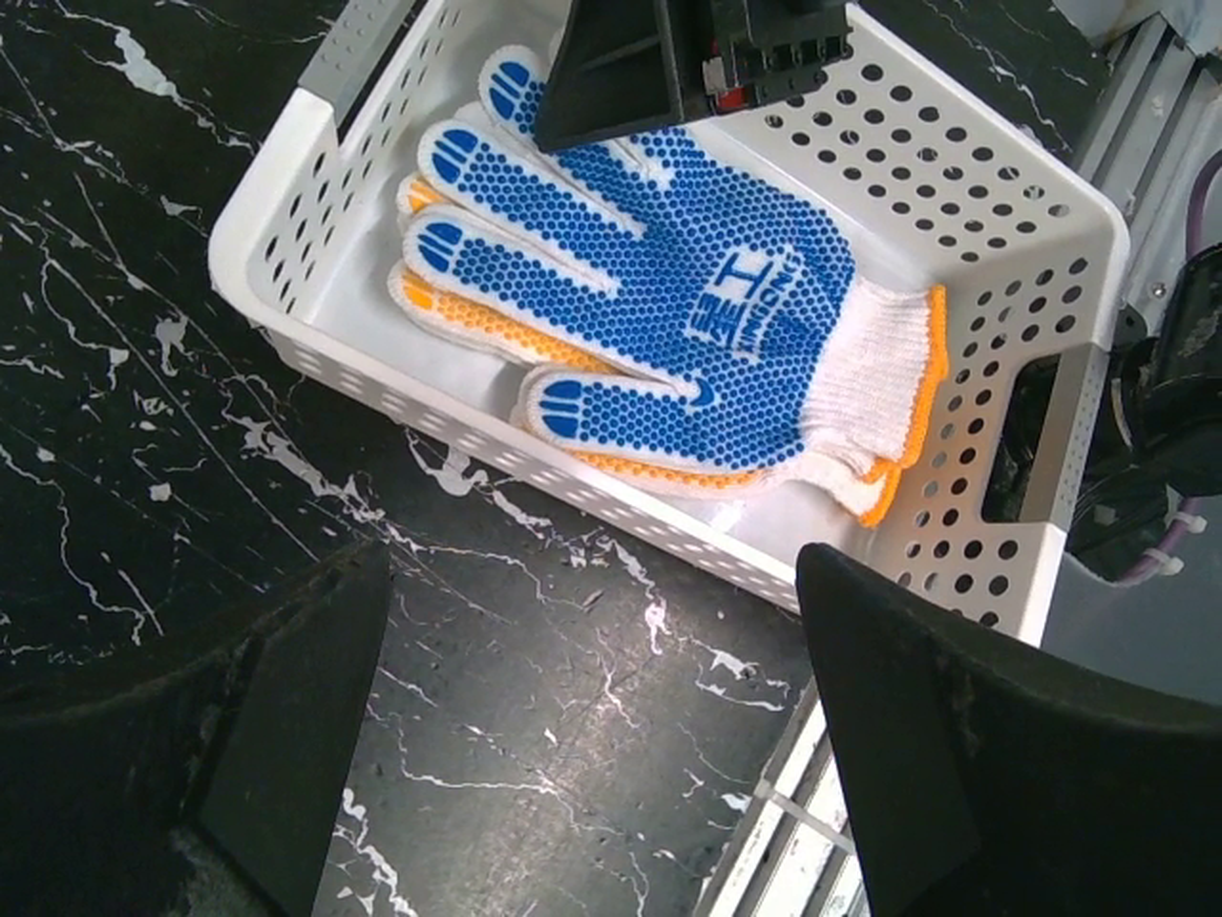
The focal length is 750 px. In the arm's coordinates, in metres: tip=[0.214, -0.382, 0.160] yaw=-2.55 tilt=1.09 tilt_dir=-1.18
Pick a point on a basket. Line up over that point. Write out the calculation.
Basket: at (940, 191)
Going straight down, the gripper lands at: (458, 578)
Gap right in the image ≈ 0.184 m
Gap up in the image ≈ 0.163 m
Image right, in the arm's axes = (cos(yaw), sin(yaw)) = (cos(-2.55), sin(-2.55)) = (-0.830, -0.558)
Image up, in the arm's axes = (-sin(yaw), cos(yaw)) = (0.558, -0.830)
Move = gap right · image right + gap up · image up = 0.184 · (-0.830, -0.558) + 0.163 · (0.558, -0.830) = (-0.062, -0.238) m
Target = tip + move = (0.214, -0.382) + (-0.062, -0.238) = (0.152, -0.620) m
Length of the move = √((-0.062)² + (-0.238)²) = 0.246 m
Already lined up (within 0.02 m)? 0.246 ≥ 0.02, so no
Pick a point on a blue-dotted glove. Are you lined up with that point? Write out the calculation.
Blue-dotted glove: at (638, 249)
Going straight down, the gripper lands at: (458, 578)
Gap right in the image ≈ 0.059 m
Gap up in the image ≈ 0.128 m
Image right, in the arm's axes = (cos(yaw), sin(yaw)) = (cos(-2.55), sin(-2.55)) = (-0.830, -0.558)
Image up, in the arm's axes = (-sin(yaw), cos(yaw)) = (0.558, -0.830)
Move = gap right · image right + gap up · image up = 0.059 · (-0.830, -0.558) + 0.128 · (0.558, -0.830) = (0.022, -0.139) m
Target = tip + move = (0.214, -0.382) + (0.022, -0.139) = (0.236, -0.521) m
Length of the move = √(0.022² + (-0.139)²) = 0.141 m
Lined up (within 0.02 m)? 0.141 ≥ 0.02, so no
